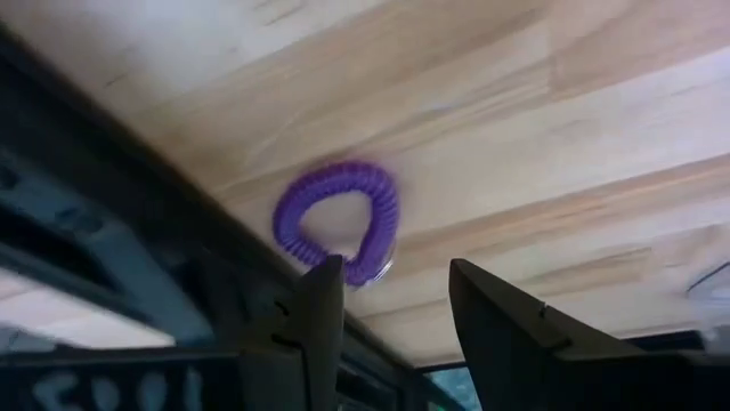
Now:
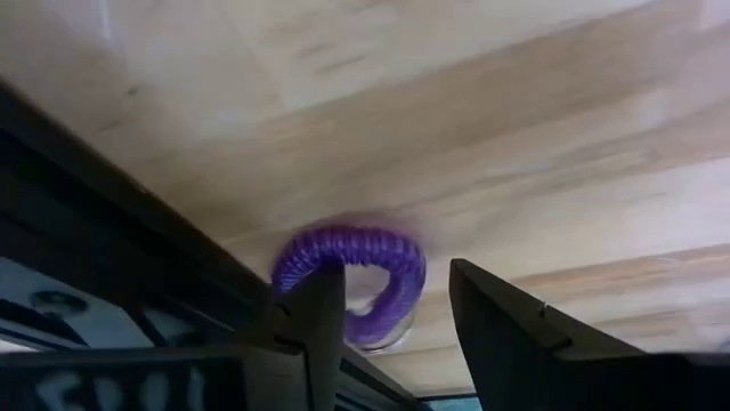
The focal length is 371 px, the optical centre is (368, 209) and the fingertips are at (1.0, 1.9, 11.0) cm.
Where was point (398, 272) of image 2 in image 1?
[376, 209]
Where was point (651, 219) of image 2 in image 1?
[573, 151]
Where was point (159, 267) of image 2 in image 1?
[160, 205]
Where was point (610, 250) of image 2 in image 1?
[546, 185]
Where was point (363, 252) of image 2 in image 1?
[344, 191]
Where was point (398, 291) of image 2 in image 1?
[377, 230]
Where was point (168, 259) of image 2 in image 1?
[167, 200]
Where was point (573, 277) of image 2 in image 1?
[525, 217]
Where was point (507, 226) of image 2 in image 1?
[449, 162]
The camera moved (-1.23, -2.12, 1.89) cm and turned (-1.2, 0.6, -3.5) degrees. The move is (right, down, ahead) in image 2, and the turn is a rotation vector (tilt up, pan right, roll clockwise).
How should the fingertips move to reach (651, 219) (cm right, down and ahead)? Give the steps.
Same point in image 1: (573, 151)
Lens distortion: small
Without the rotation = (573, 151) rotated by (1.2, -0.6, 3.5) degrees = (572, 156)
Disparity in x = 572 − 651 = -79 px
Pixels from centre = 572 − 368 = 204 px
Depth = (focal length × move right − pixels from centre × move ahead) ÷ disparity = (371 × (-1.23) − 204 × 1.89) ÷ (-79) = (-456.33 − 385.56) ÷ (-79) = -841.89 ÷ (-79) = 10.7 cm
Right of the camera = (x − centre x) × depth ÷ focal length = (651 − 368) × 10.7 ÷ 371 = 8.2 cm
Down from the camera = (y − centre y) × depth ÷ focal length = (219 − 209) × 10.7 ÷ 371 = 0.3 cm
From the fingertips = (right, down, depth) − fingertips = (8.2, 0.3, 10.7) − (1.0, 1.9, 11.0) = (7.2, -1.6, -0.3) cm
Between the fingers? no
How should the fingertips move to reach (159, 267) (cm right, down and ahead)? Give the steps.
Same point in image 1: (160, 205)
Lens distortion: small
Without the rotation = (160, 205) rotated by (1.2, -0.6, 3.5) degrees = (156, 184)
Disparity in y = 184 − 267 = -83 px
Pixels from centre = 184 − 209 = -25 px
Depth = (focal length × move down − pixels from centre × move ahead) ÷ disparity = (371 × (-2.12) − (-25) × 1.89) ÷ (-83) = (-786.52 − (-47.25)) ÷ (-83) = -739.27 ÷ (-83) = 8.9 cm
Right of the camera = (x − centre x) × depth ÷ focal length = (159 − 368) × 8.9 ÷ 371 = -5.0 cm
Down from the camera = (y − centre y) × depth ÷ focal length = (267 − 209) × 8.9 ÷ 371 = 1.4 cm
From the fingertips = (right, down, depth) − fingertips = (-5.0, 1.4, 8.9) − (1.0, 1.9, 11.0) = (-6.0, -0.5, -2.1) cm
Between the fingers? no
